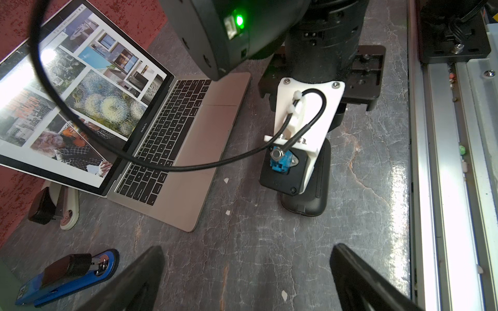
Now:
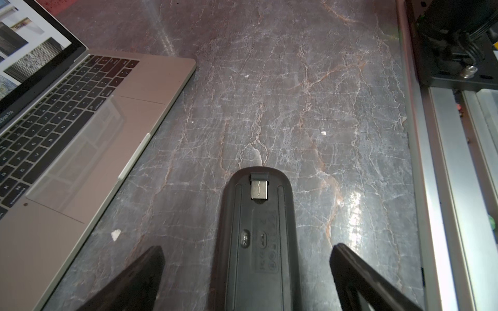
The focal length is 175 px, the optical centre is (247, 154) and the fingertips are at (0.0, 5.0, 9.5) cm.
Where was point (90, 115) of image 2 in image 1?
[192, 119]
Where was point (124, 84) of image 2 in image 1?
[206, 97]
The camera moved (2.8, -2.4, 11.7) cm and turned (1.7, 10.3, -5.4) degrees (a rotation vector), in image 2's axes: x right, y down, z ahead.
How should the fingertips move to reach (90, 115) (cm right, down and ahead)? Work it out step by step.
Match in image 1: (192, 119)
Lens distortion: small
Without the rotation = (192, 119) rotated by (-1.7, -10.3, 5.4) degrees = (159, 115)
Shift in x = 159 − 90 = 69 px
Pixels from centre = 159 − 247 = -88 px
Depth = (focal length × move right − pixels from centre × move ahead) ÷ shift = (175 × 2.8 − (-88) × 11.7) ÷ 69 = (490 − (-1029.6)) ÷ 69 = 1519.6 ÷ 69 = 22.0 cm
Right of the camera ≈ -19.7 cm
Down from the camera ≈ -4.5 cm
From the fingertips = (right, down, depth) − fingertips = (-19.7, -4.5, 22.0) − (0.0, 5.0, 9.5) = (-19.7, -9.5, 12.5) cm
If I closed now, would that point be between the fingertips? no
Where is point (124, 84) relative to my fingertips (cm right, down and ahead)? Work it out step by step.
Match in image 1: (206, 97)
Lens distortion: small
Without the rotation = (206, 97) rotated by (-1.7, -10.3, 5.4) degrees = (177, 94)
Shift in x = 177 − 124 = 53 px
Pixels from centre = 177 − 247 = -70 px
Depth = (focal length × move right − pixels from centre × move ahead) ÷ shift = (175 × 2.8 − (-70) × 11.7) ÷ 53 = (490 − (-819)) ÷ 53 = 1309 ÷ 53 = 24.7 cm
Right of the camera ≈ -17.4 cm
Down from the camera ≈ -9.2 cm
From the fingertips = (right, down, depth) − fingertips = (-17.4, -9.2, 24.7) − (0.0, 5.0, 9.5) = (-17.4, -14.2, 15.2) cm
If I closed now, would that point be between the fingertips? no
